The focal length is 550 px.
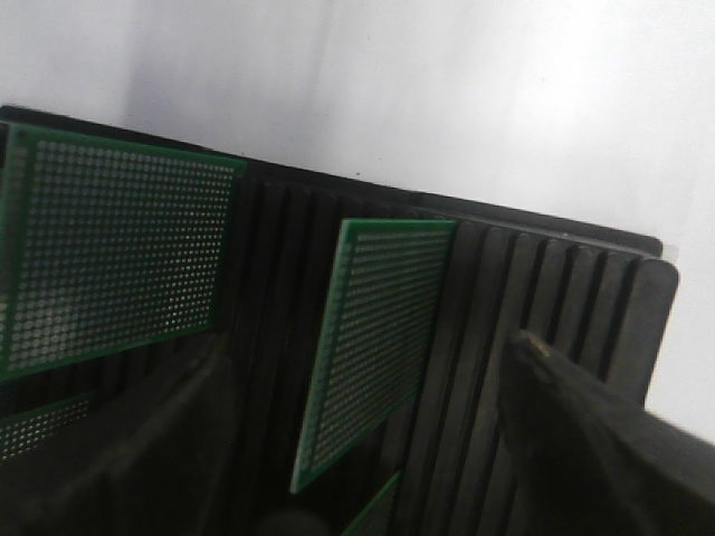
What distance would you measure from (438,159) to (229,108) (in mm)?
89

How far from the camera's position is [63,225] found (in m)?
0.136

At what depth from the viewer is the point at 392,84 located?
221 millimetres

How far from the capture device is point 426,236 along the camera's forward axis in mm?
162

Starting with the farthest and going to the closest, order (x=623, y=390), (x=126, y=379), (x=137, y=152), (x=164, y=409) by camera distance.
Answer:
(x=126, y=379) → (x=623, y=390) → (x=137, y=152) → (x=164, y=409)

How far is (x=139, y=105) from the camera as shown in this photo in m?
0.232

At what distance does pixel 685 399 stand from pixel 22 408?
247 millimetres

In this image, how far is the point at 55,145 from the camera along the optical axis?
0.130 metres

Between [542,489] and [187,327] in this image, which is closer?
[542,489]

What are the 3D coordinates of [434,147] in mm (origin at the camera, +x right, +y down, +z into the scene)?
(30, -38, 219)

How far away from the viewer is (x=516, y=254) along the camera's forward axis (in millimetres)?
181

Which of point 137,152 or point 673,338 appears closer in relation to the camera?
point 137,152

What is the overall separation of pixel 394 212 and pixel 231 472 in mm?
112

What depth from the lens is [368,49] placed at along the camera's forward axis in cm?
22.2

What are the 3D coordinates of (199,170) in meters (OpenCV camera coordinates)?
(-0.050, -0.023, 0.174)

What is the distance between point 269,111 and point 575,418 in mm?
178

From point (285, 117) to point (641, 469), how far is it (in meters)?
0.187

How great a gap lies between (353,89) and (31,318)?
14.2 centimetres

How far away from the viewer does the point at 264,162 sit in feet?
0.689

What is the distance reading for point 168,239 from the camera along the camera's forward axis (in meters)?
0.169

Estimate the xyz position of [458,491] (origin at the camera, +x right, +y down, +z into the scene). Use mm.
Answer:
(35, 86, 191)

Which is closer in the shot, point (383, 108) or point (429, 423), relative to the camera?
point (429, 423)

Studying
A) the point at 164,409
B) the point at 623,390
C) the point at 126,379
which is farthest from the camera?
the point at 126,379
